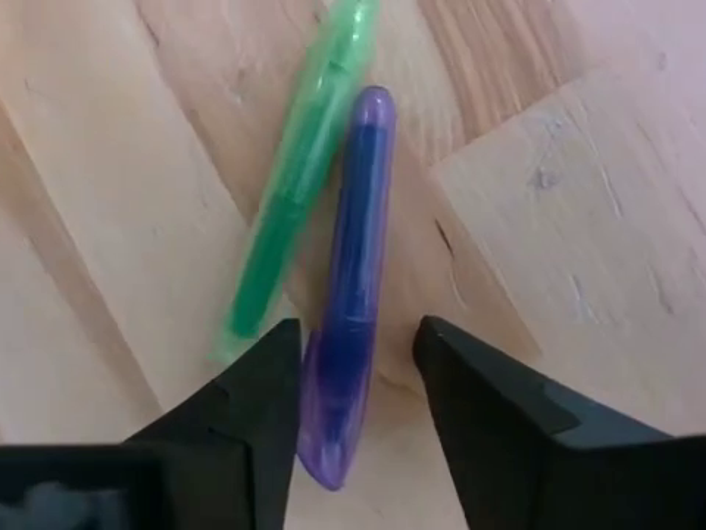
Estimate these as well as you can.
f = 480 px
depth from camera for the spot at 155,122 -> 10.9 centimetres
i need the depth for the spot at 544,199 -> 10.0 centimetres
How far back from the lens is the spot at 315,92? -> 9.9 centimetres
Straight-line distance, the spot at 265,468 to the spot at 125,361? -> 6.1 centimetres
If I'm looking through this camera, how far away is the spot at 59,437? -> 11.4 centimetres
